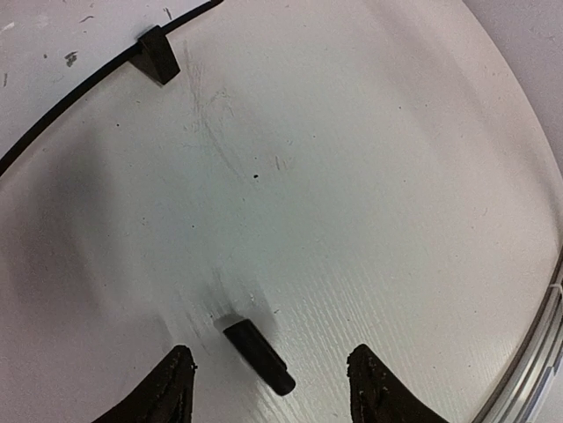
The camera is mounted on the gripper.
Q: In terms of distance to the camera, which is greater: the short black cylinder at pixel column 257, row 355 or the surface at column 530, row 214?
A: surface at column 530, row 214
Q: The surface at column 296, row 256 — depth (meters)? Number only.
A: 0.150
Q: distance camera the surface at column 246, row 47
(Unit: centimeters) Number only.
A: 17.8
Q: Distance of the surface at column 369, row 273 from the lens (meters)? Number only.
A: 0.163
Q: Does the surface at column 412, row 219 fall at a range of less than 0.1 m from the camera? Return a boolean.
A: false
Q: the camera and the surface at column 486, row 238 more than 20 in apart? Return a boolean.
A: false
